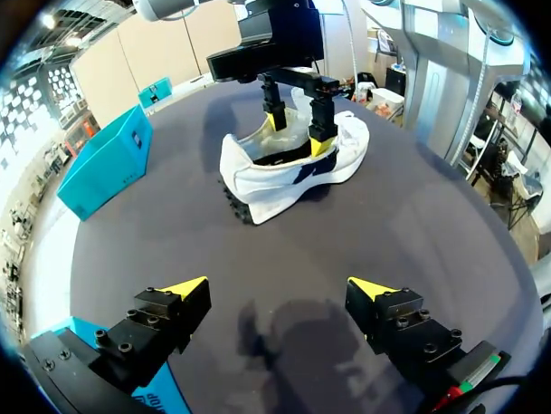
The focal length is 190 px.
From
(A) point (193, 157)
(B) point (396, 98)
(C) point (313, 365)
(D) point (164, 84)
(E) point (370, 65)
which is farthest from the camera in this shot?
(E) point (370, 65)

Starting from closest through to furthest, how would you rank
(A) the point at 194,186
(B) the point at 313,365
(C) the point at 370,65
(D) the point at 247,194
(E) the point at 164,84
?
(B) the point at 313,365
(D) the point at 247,194
(A) the point at 194,186
(E) the point at 164,84
(C) the point at 370,65

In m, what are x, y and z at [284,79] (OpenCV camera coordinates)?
(0.009, -0.143, 0.180)

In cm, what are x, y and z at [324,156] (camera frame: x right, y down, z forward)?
(6.4, -6.7, 24.1)

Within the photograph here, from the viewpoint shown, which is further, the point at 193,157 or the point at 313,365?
the point at 193,157

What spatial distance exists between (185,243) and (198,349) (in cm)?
16.4

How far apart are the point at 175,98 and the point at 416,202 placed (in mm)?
1677

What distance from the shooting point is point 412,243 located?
0.720ft

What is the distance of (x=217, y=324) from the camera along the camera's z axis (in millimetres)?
197

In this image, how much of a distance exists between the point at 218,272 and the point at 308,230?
0.448 ft

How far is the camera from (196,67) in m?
1.612

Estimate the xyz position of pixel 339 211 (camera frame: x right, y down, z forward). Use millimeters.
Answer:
(95, 7, 272)

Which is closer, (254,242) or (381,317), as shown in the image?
(381,317)

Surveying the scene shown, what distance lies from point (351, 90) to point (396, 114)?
805mm

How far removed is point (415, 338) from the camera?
0.041 meters

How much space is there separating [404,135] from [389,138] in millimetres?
57

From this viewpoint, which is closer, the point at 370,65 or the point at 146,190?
the point at 146,190

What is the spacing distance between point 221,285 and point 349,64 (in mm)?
2954

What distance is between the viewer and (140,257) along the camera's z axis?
0.271 metres

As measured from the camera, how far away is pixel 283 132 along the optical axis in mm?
283

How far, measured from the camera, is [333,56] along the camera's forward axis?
1.875 m

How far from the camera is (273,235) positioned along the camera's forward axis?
10.42 inches

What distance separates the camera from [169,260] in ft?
0.859
